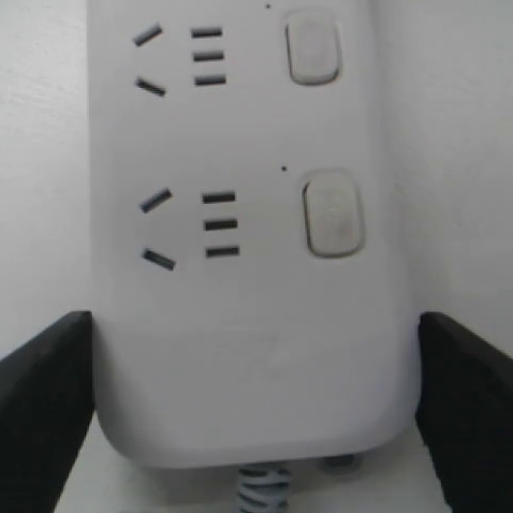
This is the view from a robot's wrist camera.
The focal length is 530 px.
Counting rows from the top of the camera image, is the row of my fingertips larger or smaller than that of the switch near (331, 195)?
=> Larger.
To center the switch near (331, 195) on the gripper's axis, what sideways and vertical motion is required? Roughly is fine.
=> Right 1 cm, up 4 cm.
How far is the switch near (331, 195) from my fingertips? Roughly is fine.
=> About 4 cm.
